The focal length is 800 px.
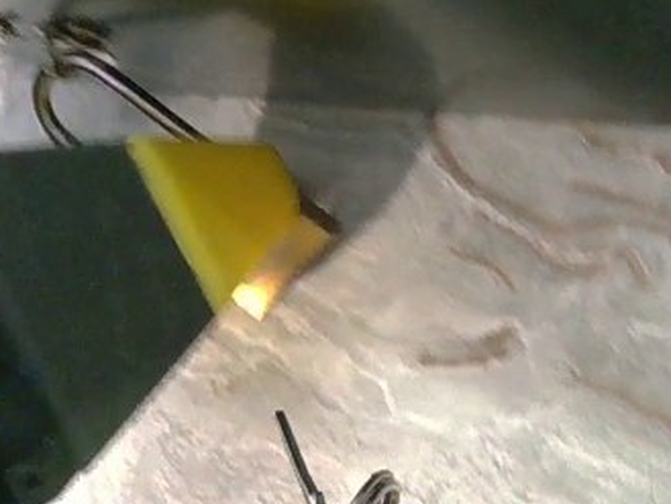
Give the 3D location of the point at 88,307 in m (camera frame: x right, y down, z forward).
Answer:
(-0.043, 0.010, 0.137)

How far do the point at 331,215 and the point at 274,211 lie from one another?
0.022 meters

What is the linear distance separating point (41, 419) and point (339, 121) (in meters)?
0.094

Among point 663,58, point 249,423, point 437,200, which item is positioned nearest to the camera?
point 663,58

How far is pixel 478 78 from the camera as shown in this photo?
4.61 inches

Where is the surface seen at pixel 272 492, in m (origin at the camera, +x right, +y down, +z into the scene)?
(-0.015, 0.057, 0.187)

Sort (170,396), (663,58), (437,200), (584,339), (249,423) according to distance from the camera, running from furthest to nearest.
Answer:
(170,396) > (249,423) > (437,200) > (584,339) > (663,58)

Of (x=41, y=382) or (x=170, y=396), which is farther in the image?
(x=170, y=396)

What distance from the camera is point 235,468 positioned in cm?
19.9

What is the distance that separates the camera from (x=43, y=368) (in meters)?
0.134

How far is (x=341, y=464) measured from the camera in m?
0.171

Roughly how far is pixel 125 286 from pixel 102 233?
1.0 cm

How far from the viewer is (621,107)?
119mm

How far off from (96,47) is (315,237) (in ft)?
0.202

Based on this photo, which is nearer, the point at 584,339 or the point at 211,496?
the point at 584,339

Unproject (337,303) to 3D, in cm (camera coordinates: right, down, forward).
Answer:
(0.0, 1.2, 17.9)

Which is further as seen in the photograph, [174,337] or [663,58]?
[174,337]

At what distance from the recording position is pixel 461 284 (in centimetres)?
15.3

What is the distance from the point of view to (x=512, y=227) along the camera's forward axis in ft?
0.478

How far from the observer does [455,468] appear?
0.147 meters

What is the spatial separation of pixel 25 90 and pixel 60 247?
0.824ft

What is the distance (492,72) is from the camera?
0.361ft
